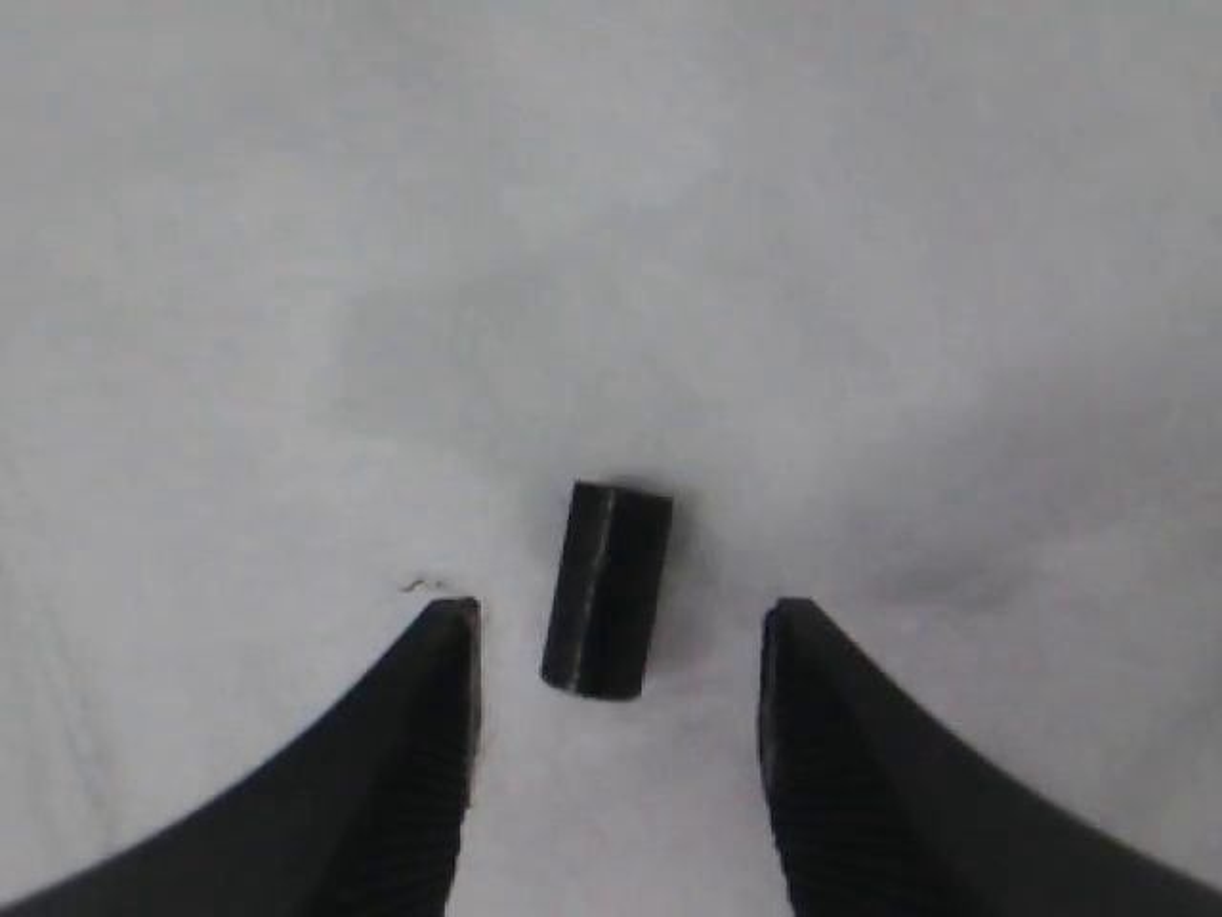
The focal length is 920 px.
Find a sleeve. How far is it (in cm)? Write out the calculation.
Pixel: (608, 587)
Opposite edges: (588, 698), (626, 487)
Apparent size = sqrt((626 - 588)**2 + (698 - 487)**2) = 214 px
Physical size ~ 3.6 cm
Depth = focal length * physical size / apparent size = 920 * 3.6 / 214 = 15.5 cm
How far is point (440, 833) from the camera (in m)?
0.07
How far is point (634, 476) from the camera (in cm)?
17.4
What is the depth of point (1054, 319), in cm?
16.8
